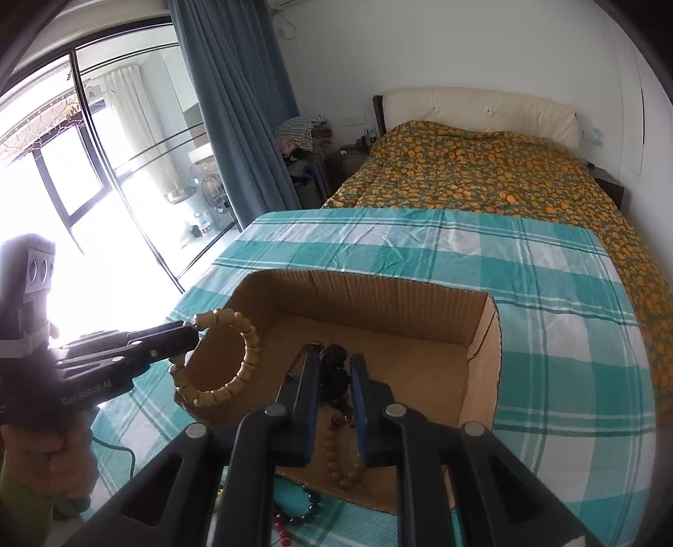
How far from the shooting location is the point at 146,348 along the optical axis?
130 millimetres

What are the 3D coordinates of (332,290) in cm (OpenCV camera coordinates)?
(0.0, -0.1, 29.8)

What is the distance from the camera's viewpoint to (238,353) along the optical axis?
0.319m

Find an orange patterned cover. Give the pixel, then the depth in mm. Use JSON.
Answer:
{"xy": [483, 168], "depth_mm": 1257}

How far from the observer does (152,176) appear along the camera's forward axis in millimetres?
2206

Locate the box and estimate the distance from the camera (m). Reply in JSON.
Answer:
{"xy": [483, 336], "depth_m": 0.217}

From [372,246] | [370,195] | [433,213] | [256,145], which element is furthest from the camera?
[256,145]

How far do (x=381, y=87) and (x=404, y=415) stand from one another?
2.389 meters

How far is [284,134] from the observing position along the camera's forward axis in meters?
1.922

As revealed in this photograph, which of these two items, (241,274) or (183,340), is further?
(241,274)

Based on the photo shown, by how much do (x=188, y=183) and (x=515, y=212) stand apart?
9.859ft

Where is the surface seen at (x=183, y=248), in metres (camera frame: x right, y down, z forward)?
(-1.743, -0.507, 2.659)

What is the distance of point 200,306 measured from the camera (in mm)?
467

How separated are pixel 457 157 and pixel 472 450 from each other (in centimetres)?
180.0

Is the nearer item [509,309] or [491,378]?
[491,378]

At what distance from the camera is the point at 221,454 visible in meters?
0.061

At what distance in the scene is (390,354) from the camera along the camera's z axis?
0.965 feet

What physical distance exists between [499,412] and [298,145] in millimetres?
2214

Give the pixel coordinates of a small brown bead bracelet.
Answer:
[332,454]

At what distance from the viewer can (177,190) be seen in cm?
237.9
